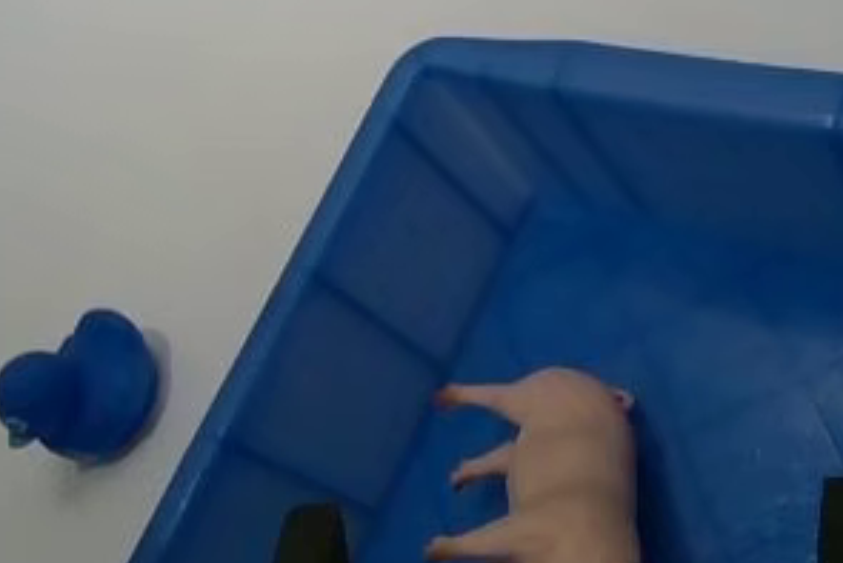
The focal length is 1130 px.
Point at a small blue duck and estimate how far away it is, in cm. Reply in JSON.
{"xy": [78, 390], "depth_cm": 36.9}
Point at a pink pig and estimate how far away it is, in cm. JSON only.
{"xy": [561, 512], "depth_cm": 25.2}
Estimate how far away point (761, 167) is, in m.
0.27
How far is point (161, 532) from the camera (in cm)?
27.0
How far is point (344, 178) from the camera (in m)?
0.30
